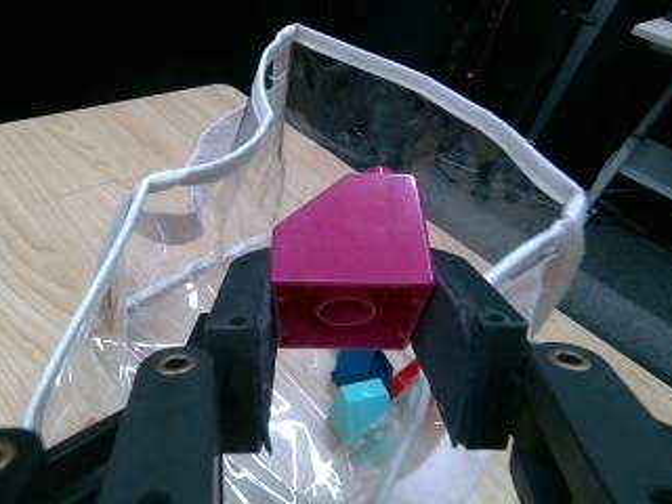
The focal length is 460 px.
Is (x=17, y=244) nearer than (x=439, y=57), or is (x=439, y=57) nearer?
(x=17, y=244)

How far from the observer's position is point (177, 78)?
124.0cm

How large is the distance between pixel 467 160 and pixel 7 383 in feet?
1.054

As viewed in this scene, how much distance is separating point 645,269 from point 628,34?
0.850 metres

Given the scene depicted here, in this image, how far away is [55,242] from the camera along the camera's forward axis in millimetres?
376

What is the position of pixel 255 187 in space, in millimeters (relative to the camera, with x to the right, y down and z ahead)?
(-65, -51, 362)

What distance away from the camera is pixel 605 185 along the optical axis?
1.764 meters

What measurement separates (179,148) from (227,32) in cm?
91.0

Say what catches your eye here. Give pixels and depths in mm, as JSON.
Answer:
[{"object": "magenta block", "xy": [351, 261], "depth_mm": 80}]

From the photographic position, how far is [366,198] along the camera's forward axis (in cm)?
8.6

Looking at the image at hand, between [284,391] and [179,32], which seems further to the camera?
[179,32]

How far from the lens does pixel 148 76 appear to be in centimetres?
116.4

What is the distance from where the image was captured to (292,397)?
12.66 inches

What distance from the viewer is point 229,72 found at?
4.475 ft

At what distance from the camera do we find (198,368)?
0.200 ft

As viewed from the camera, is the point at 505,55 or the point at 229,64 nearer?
the point at 229,64

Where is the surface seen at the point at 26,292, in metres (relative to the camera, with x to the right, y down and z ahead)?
(-0.237, 0.031, 0.333)

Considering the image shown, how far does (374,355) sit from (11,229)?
0.324 metres
